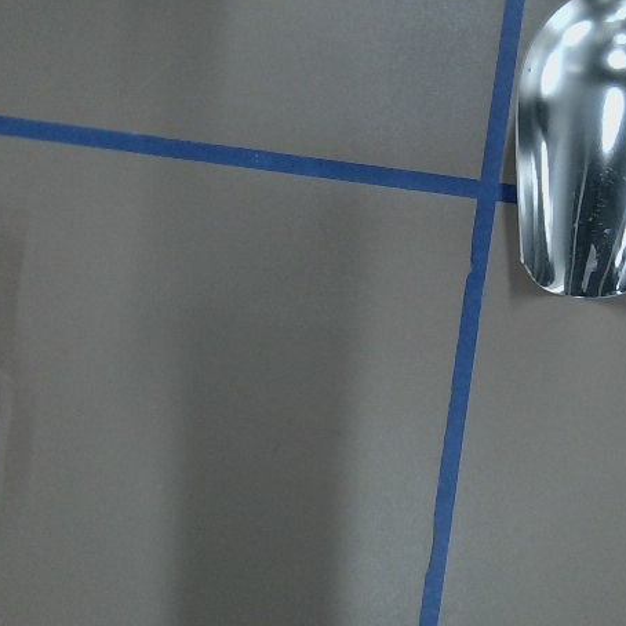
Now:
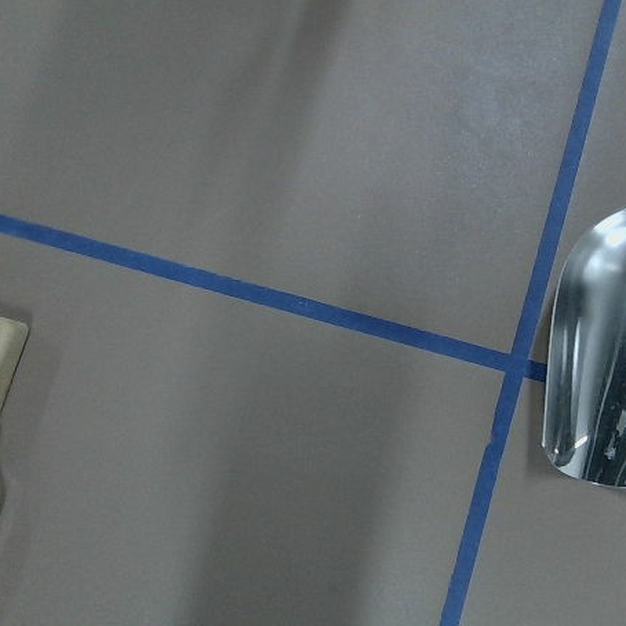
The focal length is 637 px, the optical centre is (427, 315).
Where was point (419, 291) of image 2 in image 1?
[378, 127]
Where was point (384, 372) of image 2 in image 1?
[354, 217]
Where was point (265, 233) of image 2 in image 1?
[207, 87]
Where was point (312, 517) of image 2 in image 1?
[305, 368]
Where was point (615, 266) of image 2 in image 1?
[576, 67]
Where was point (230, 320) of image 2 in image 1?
[188, 184]
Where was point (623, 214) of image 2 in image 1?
[579, 3]
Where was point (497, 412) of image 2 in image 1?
[473, 242]
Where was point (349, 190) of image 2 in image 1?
[288, 28]
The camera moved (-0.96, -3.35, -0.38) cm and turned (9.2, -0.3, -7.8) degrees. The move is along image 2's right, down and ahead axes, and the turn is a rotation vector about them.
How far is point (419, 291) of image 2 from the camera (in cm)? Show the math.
Same point in image 1: (378, 127)
Lens distortion: small
Corrected for the turn = (378, 127) rotated by (-9.2, 0.3, 7.8) degrees = (401, 229)
Shift in y = 229 − 291 = -62 px
Pixels from centre = 229 − 315 = -86 px
Depth = (focal length × move down − pixels from centre × move ahead) ÷ shift = (637 × (-3.35) − (-86) × (-0.38)) ÷ (-62) = (-2133.95 − 32.68) ÷ (-62) = -2166.63 ÷ (-62) = 34.9 cm
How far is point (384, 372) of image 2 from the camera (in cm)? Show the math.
Same point in image 1: (354, 217)
Lens distortion: small
Corrected for the turn = (354, 217) rotated by (-9.2, 0.3, 7.8) degrees = (365, 311)
Shift in y = 311 − 372 = -61 px
Pixels from centre = 311 − 315 = -4 px
Depth = (focal length × move down − pixels from centre × move ahead) ÷ shift = (637 × (-3.35) − (-4) × (-0.38)) ÷ (-61) = (-2133.95 − 1.52) ÷ (-61) = -2135.47 ÷ (-61) = 35.0 cm
